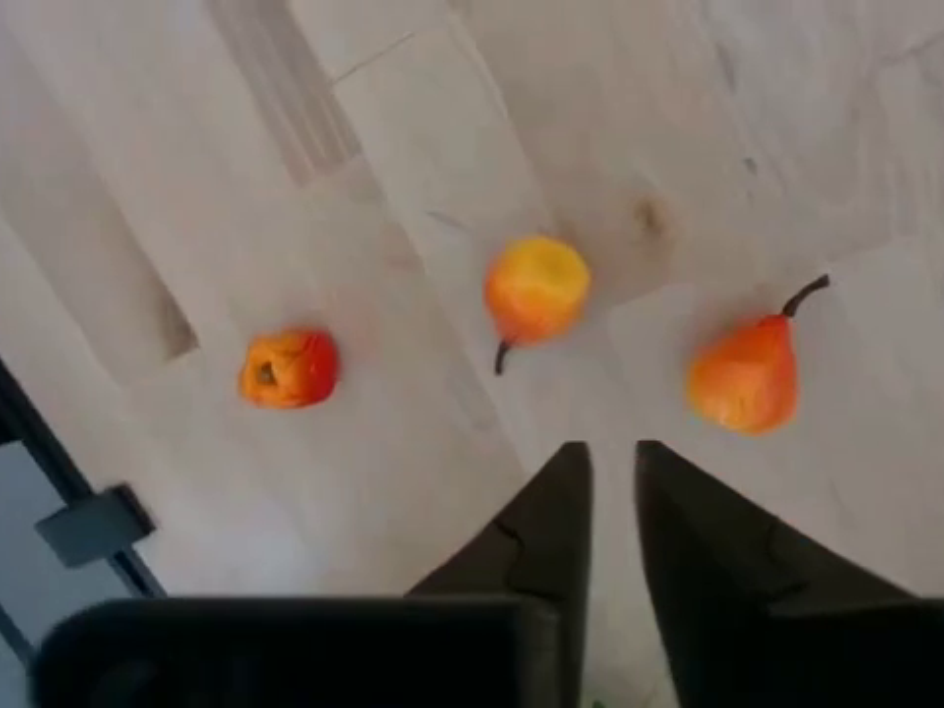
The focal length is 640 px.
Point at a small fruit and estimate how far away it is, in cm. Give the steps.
Position in the image: (290, 366)
Edge pixels: (242, 367), (339, 367)
Apparent span = 339 - 242 = 97 px
True span: about 3.0 cm
Distance from the camera = focal length * true span / apparent span = 640 * 3.0 / 97 = 19.8 cm
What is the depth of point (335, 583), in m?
0.267
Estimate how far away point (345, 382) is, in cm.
23.2
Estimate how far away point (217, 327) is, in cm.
23.6
